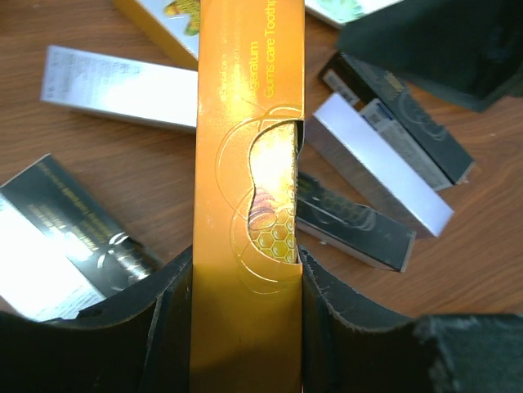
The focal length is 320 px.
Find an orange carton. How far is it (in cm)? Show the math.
Position in the image: (246, 339)
Edges: (196, 195), (294, 196)
Span in the image = √((294 − 196)² + (196 − 195)²) = 98 px
Physical span ≈ 3.5 cm
Distance from the camera = focal length × physical span ÷ span in the image = 320 × 3.5 ÷ 98 = 11.4 cm
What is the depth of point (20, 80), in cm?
27.7
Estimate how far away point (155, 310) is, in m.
0.08
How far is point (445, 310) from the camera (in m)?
0.34
